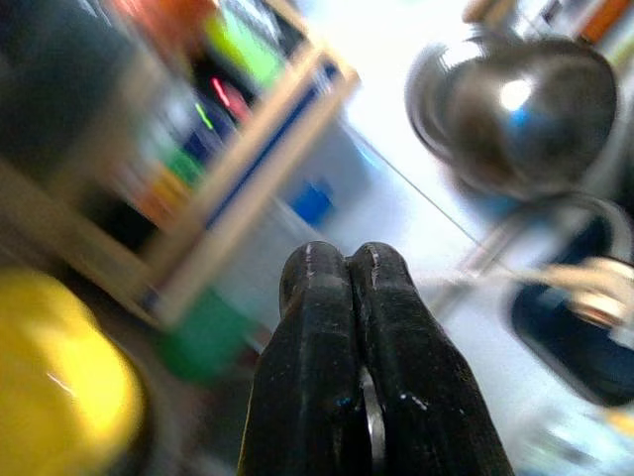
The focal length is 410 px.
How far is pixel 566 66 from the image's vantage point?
1.240 feet

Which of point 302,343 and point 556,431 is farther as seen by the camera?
point 556,431

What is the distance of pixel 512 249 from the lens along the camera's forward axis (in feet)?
1.790

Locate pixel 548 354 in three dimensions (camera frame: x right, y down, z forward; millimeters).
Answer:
(325, 166, 567)

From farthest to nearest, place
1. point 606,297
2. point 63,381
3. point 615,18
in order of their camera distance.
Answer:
point 615,18, point 606,297, point 63,381

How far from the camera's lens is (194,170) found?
30.6 cm

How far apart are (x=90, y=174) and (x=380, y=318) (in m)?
0.265

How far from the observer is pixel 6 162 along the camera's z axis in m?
0.237

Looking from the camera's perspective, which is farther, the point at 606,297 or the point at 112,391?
the point at 606,297

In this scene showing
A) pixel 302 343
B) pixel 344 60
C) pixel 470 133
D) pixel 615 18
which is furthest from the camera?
pixel 615 18

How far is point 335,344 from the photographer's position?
61 mm

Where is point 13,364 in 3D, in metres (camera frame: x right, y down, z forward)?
(-0.155, 0.064, 0.201)

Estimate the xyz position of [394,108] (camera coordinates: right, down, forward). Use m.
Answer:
(0.092, -0.161, 0.496)

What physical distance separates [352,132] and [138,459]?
0.398 meters

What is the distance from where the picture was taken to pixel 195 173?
30.6 centimetres

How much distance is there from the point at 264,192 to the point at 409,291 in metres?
0.252

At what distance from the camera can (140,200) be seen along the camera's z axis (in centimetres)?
30.8

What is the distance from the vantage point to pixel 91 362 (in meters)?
0.224

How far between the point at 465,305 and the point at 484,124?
260 millimetres

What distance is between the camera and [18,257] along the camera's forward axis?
26.4 cm

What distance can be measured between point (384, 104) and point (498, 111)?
144mm

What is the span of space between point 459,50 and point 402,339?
46.6 cm

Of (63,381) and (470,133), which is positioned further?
(470,133)
